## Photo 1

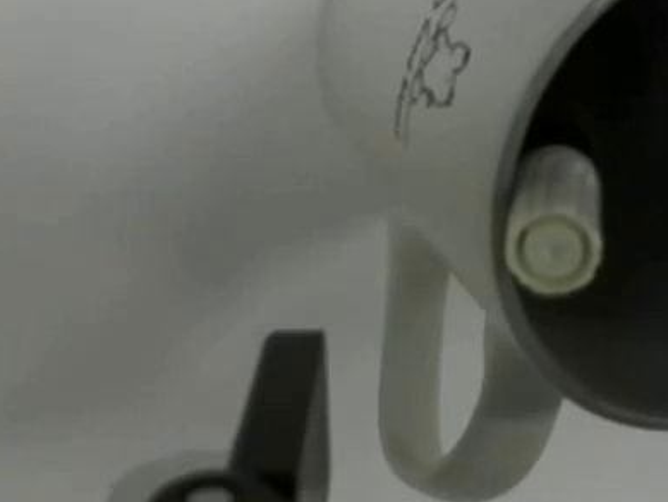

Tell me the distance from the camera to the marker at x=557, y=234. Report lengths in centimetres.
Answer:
17.4
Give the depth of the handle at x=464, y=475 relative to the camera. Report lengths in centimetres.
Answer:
23.3
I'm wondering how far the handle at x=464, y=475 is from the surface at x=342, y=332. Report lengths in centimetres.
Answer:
10.1
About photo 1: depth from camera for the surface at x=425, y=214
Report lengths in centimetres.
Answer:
22.3
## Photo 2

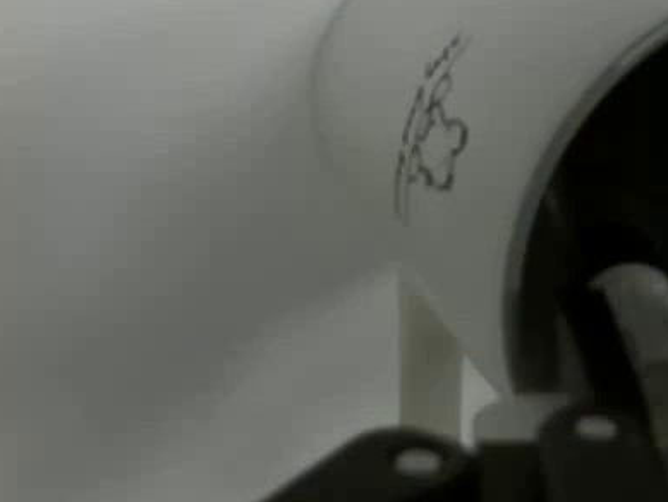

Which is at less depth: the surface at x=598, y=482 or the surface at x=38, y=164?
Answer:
surface at x=598, y=482
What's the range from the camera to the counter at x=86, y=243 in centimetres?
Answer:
28.5
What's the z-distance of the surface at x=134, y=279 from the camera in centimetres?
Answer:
29.0
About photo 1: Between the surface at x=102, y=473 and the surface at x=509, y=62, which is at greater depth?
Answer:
surface at x=102, y=473
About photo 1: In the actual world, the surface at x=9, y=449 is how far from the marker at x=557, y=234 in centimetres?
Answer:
18.5
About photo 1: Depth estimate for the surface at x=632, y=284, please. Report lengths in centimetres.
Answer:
25.9
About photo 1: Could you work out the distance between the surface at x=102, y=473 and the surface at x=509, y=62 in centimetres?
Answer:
17.9
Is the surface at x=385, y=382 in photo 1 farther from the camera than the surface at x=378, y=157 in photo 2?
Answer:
yes
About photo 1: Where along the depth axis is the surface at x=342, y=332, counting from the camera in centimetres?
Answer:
32.9
